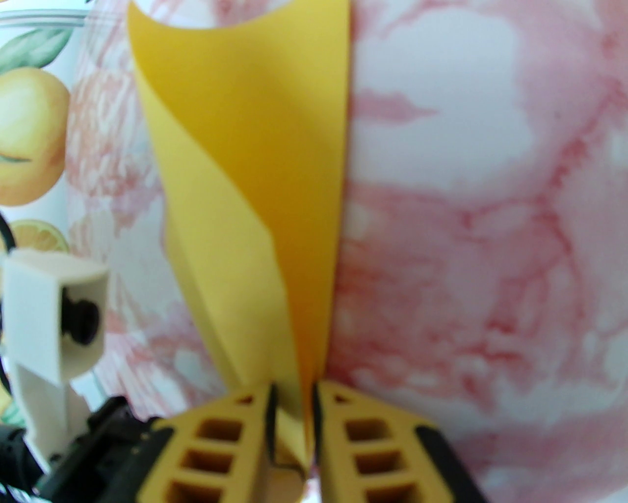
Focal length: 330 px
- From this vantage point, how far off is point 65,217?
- The depth is 51.8 cm.
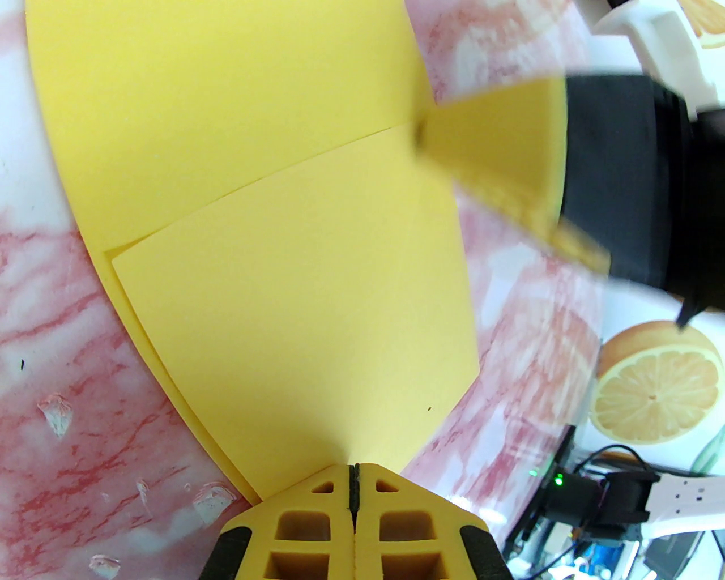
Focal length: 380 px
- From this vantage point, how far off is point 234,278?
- The depth is 6.5 cm.
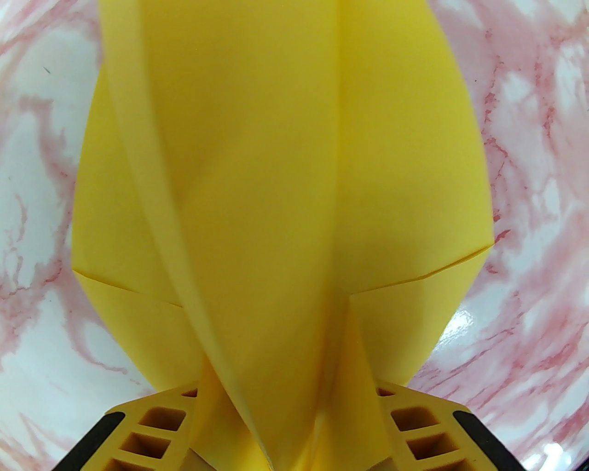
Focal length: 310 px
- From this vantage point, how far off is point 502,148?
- The depth is 7.8 cm.
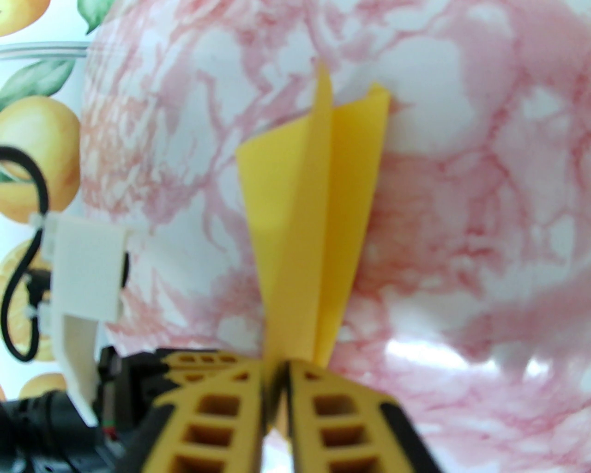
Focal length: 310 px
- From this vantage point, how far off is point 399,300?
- The depth is 10.8 cm.
